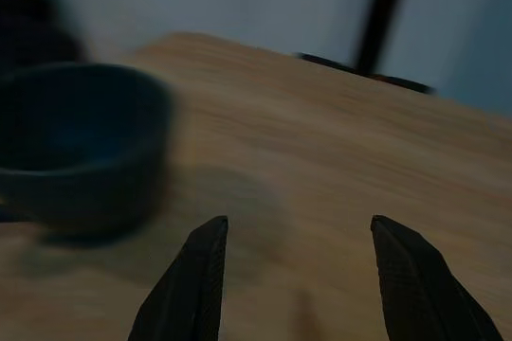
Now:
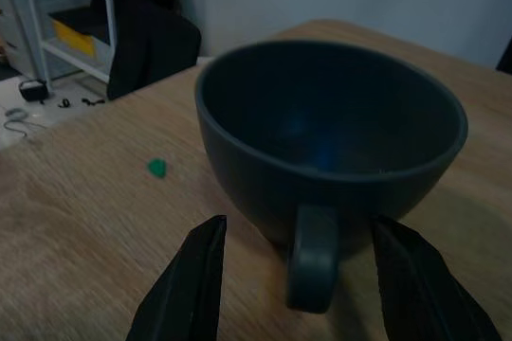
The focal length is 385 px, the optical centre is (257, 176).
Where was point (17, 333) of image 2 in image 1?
out of view
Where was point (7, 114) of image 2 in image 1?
out of view
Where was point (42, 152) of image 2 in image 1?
out of view
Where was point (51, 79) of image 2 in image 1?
out of view
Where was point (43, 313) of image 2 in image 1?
out of view
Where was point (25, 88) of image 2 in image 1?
out of view
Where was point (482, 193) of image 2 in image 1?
[301, 171]
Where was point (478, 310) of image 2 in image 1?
on the gripper
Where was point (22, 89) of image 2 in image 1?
out of view
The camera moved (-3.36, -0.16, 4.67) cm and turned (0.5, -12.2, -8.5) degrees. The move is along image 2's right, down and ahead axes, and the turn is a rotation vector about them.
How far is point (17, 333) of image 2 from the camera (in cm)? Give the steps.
Same point in image 1: out of view, so can't triangulate
Estimated depth ≈ 12.4 cm
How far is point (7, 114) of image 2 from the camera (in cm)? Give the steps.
Same point in image 1: out of view, so can't triangulate
Estimated depth ≈ 139.5 cm
